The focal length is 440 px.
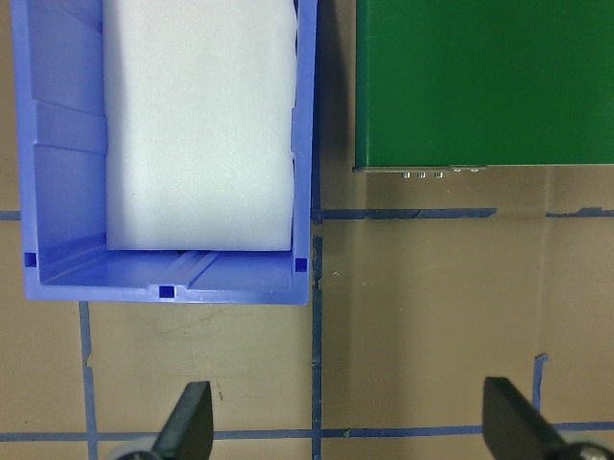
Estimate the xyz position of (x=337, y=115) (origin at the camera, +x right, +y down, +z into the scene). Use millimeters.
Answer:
(26, -116, 446)

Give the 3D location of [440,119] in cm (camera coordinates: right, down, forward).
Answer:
(11.1, -9.5, 37.9)

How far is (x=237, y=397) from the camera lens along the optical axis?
1.591ft

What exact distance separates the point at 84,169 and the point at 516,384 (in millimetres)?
486

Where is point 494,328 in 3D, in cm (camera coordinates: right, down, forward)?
(19.8, 10.6, 47.9)

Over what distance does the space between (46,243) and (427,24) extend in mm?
346

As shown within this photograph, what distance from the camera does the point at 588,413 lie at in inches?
19.44

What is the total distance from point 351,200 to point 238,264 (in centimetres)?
13.8

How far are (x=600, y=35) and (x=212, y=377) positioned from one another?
48.9 centimetres

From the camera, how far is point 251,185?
416 millimetres

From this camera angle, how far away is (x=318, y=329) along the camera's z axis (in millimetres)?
476

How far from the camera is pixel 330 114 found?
446mm

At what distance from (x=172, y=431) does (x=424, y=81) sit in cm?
34.3

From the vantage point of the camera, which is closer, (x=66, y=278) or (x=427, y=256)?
(x=66, y=278)

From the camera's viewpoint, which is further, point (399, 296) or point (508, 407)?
point (399, 296)

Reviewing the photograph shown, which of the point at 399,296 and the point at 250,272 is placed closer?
the point at 250,272

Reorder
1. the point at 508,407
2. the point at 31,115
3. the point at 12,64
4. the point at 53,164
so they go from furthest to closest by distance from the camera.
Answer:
the point at 12,64, the point at 53,164, the point at 31,115, the point at 508,407

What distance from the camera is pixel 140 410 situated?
48.5cm

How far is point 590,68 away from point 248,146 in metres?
0.303

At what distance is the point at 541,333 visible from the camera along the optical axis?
0.481 m

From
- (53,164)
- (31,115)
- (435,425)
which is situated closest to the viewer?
(31,115)

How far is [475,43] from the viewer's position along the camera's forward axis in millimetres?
372

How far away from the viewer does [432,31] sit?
370 mm
